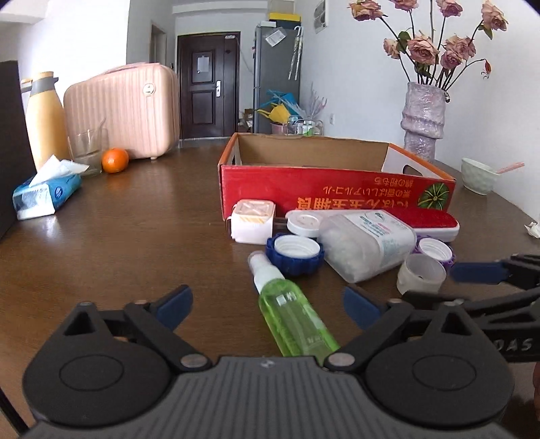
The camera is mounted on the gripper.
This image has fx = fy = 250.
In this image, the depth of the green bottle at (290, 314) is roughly 0.148 m.
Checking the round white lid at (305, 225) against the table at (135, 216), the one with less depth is the round white lid.
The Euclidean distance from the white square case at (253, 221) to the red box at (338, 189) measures 0.110 m.
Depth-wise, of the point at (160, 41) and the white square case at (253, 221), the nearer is the white square case at (253, 221).
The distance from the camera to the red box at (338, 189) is 0.287 m.
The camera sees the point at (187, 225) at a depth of 0.293 m.
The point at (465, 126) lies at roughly 0.597 m from the camera.
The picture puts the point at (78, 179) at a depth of 0.395 m.
